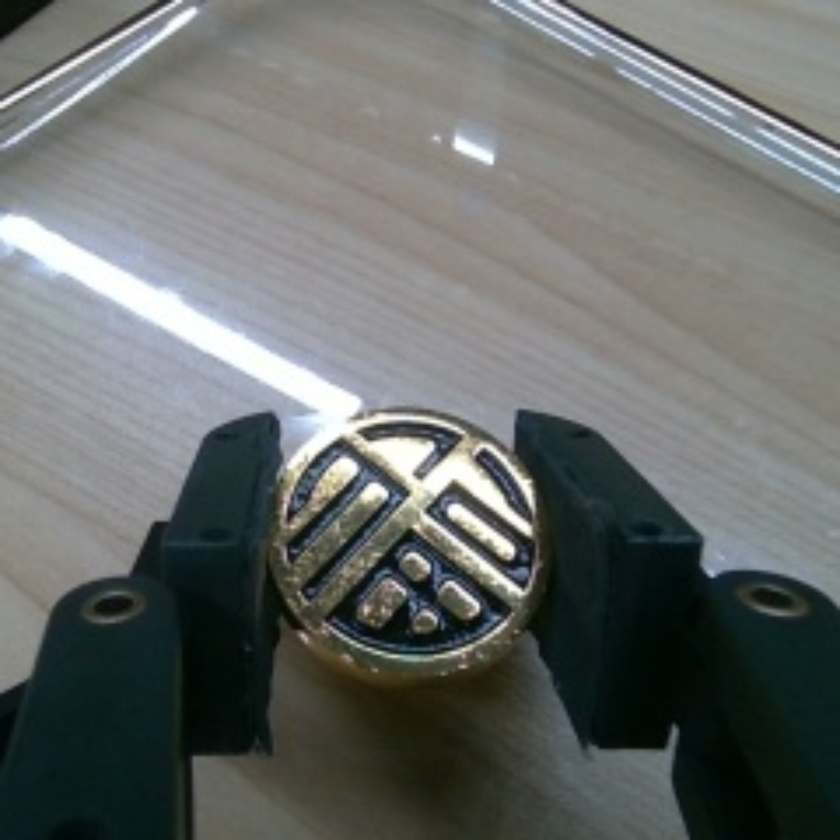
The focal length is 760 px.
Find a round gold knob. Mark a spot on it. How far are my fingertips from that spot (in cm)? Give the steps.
Where the fingertips would meet: at (391, 464), depth ~ 11.2 cm
Round gold knob: at (407, 533), depth ~ 8.3 cm
Forward = object depth - fingertip depth = 8.3 - 11.2 = -2.9 cm
Right of the fingertips ~ 0.0 cm
Down from the fingertips ~ 0.6 cm
Straight-line distance = sqrt(forward**2 + right**2 + down**2) = sqrt((-2.9)**2 + 0.0**2 + 0.6**2) = 3.0 cm
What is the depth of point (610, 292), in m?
0.145
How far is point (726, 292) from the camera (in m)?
0.145
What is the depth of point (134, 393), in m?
0.133
